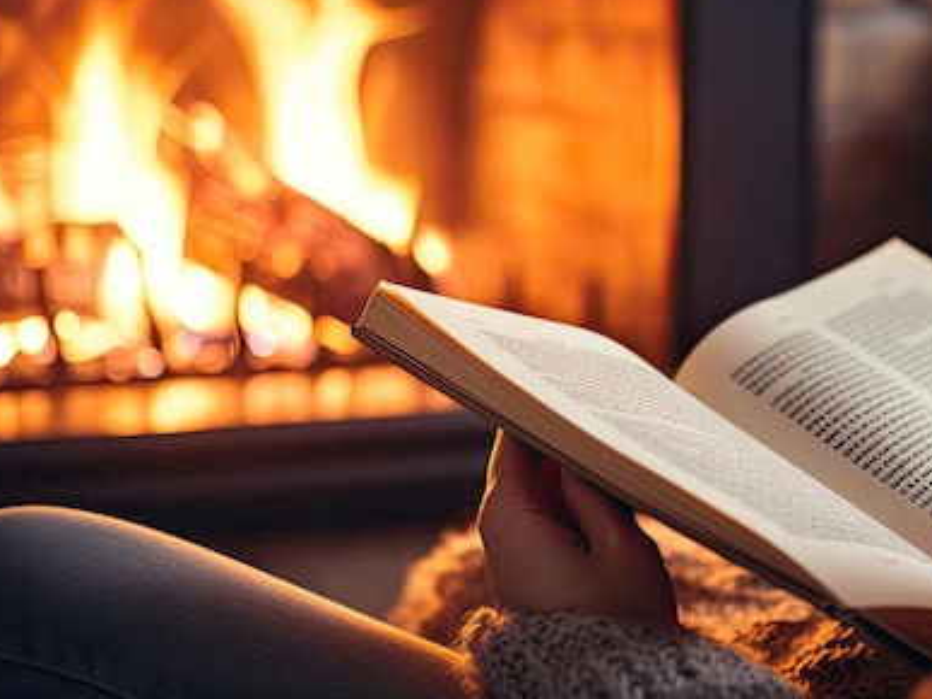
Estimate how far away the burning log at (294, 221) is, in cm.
163.5
